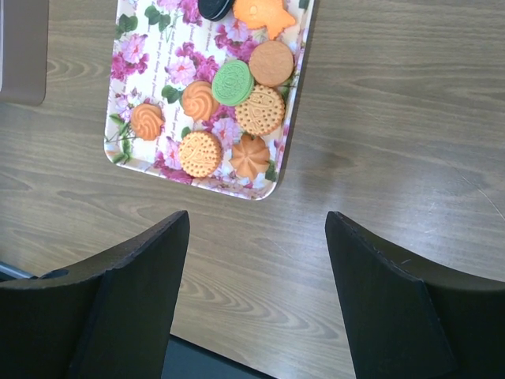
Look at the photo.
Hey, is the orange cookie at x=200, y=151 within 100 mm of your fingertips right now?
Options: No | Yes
No
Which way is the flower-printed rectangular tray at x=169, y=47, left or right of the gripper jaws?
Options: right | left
left
